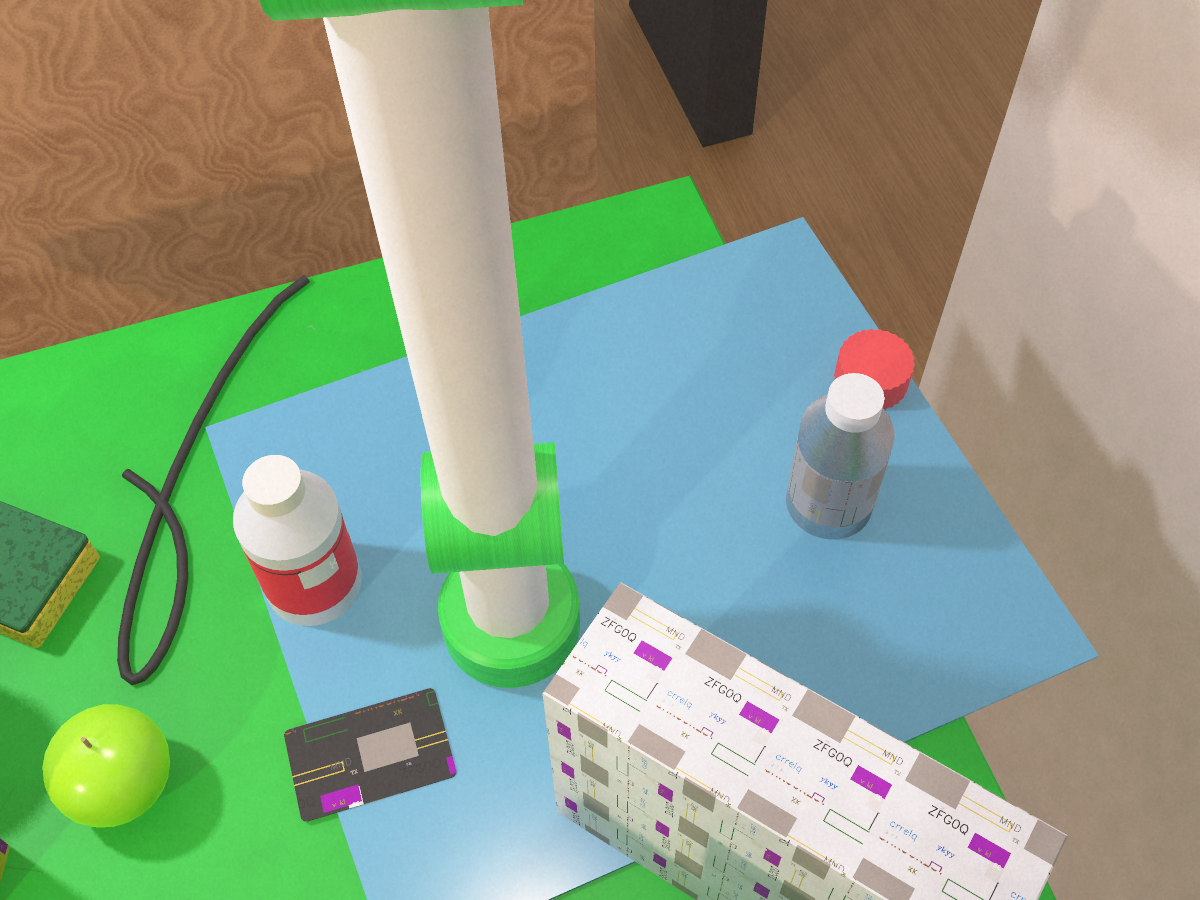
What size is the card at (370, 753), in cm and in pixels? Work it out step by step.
Actual size ≈ 8.6 cm
Edge pixels: (293, 776), (445, 732)
Size in the image = √((445 − 293)² + (776 − 732)²) = 158 px
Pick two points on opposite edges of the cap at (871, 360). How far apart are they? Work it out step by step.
Actual size ≈ 4.8 cm
Edge pixels: (843, 344), (909, 383)
Size in the image = √((909 − 843)² + (383 − 344)²) = 77 px
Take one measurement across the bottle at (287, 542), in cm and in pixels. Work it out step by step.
Actual size ≈ 5.4 cm
Edge pixels: (248, 560), (343, 518)
Size in the image = √((343 − 248)² + (560 − 518)²) = 104 px
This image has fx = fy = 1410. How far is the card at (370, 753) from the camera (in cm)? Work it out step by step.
Depth = focal length × actual size / size in the image = 1410 × 8.6 / 158 = 76.7 cm
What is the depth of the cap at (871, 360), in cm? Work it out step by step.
Depth = focal length × actual size / size in the image = 1410 × 4.8 / 77 = 87.9 cm
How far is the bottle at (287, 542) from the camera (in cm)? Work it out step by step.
Depth = focal length × actual size / size in the image = 1410 × 5.4 / 104 = 73.2 cm
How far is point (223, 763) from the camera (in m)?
0.777
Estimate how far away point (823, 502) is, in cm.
80.9
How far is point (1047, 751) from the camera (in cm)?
135.0
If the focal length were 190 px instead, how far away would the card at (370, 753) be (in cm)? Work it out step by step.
Depth = focal length × actual size / size in the image = 190 × 8.6 / 158 = 10.3 cm
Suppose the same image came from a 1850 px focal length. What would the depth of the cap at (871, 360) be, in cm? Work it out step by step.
Depth = focal length × actual size / size in the image = 1850 × 4.8 / 77 = 115.3 cm
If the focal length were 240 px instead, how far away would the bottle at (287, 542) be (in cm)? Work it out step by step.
Depth = focal length × actual size / size in the image = 240 × 5.4 / 104 = 12.5 cm
